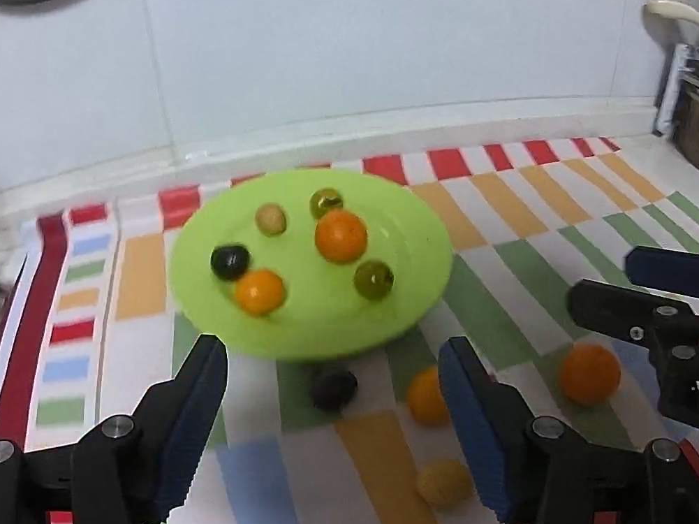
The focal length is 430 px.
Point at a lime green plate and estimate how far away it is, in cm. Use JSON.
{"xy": [323, 320], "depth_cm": 28.7}
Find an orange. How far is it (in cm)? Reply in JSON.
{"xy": [591, 370], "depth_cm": 21.3}
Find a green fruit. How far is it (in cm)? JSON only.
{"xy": [373, 279], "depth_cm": 28.9}
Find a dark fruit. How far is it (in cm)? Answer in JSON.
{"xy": [230, 263], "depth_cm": 30.8}
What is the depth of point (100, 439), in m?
0.07
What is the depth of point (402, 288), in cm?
30.2
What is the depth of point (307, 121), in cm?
41.7
